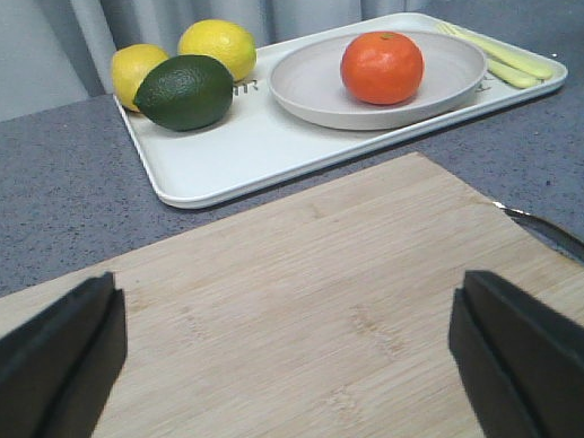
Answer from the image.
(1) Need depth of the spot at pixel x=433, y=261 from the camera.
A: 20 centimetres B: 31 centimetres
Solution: B
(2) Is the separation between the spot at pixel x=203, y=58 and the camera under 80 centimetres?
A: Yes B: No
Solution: A
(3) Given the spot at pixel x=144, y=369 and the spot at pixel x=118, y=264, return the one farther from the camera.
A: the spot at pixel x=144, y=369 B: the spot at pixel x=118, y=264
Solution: B
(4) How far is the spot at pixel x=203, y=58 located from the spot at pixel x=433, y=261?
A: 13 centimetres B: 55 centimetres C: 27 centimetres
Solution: C
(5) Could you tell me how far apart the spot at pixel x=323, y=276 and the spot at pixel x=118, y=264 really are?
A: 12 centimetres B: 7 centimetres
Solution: A
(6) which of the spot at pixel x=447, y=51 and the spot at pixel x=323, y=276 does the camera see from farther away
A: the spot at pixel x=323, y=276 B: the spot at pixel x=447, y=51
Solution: B
